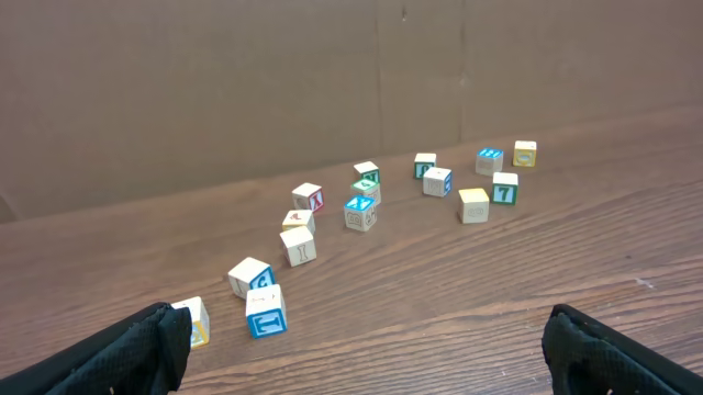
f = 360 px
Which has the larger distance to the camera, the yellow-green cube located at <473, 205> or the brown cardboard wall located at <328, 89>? The brown cardboard wall
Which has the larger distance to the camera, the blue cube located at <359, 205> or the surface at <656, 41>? The surface at <656, 41>
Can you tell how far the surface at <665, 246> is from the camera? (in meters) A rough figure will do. Roughly 0.36 meters
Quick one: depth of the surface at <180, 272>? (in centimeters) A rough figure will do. Roughly 41 centimeters
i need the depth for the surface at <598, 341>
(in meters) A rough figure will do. Roughly 0.07 meters
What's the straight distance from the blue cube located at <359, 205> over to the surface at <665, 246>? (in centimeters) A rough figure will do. Roughly 32 centimeters
